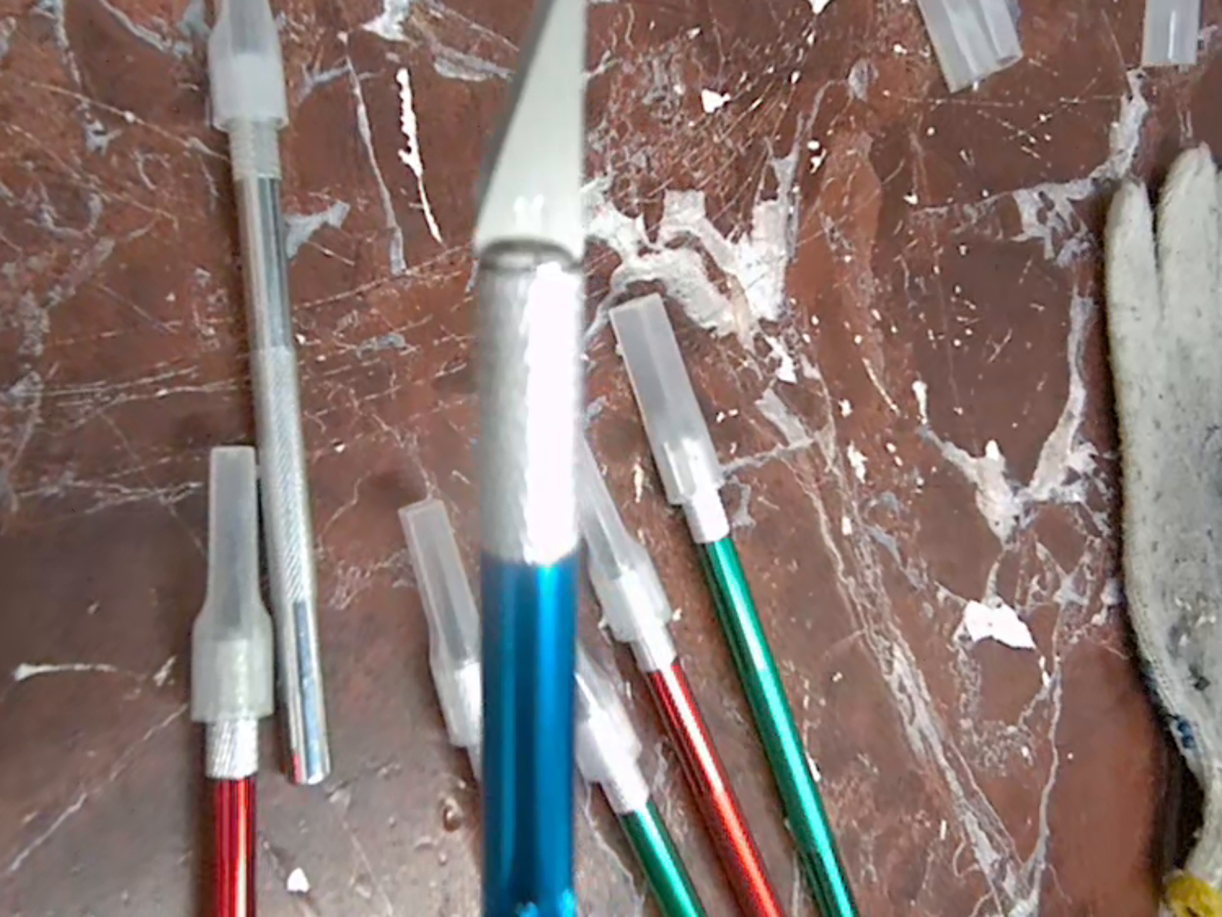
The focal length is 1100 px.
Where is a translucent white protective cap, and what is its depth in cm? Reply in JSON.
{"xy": [646, 323], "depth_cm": 22.6}
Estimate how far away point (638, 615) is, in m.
0.213
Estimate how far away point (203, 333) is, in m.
0.186
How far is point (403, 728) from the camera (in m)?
0.196
